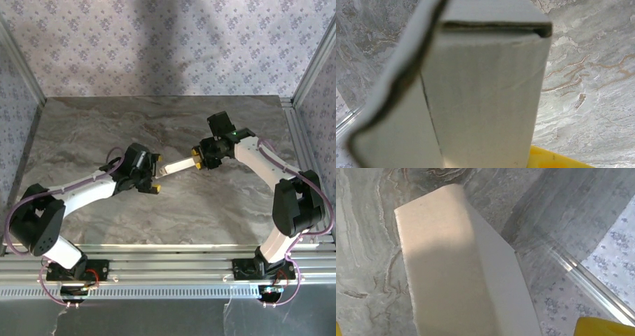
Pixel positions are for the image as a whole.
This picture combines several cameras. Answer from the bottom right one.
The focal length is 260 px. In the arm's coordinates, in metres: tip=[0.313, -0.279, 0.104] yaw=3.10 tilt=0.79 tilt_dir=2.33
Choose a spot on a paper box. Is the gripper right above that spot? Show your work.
Paper box: at (469, 295)
Where the gripper would land: (455, 333)
Error right in the picture ~ 0.011 m
Error up in the picture ~ 0.008 m
Picture right, in the arm's axes = (cos(yaw), sin(yaw)) = (cos(3.10), sin(3.10)) = (-0.999, 0.042)
Picture up, in the arm's axes = (-sin(yaw), cos(yaw)) = (-0.042, -0.999)
Move = error right * picture right + error up * picture up = 0.011 * (-0.999, 0.042) + 0.008 * (-0.042, -0.999) = (-0.011, -0.008) m
Target = tip + move = (0.313, -0.279) + (-0.011, -0.008) = (0.302, -0.287) m
Length of the move = sqrt((-0.011)**2 + (-0.008)**2) = 0.014 m
Lined up (within 0.02 m)? 0.014 < 0.02, so yes
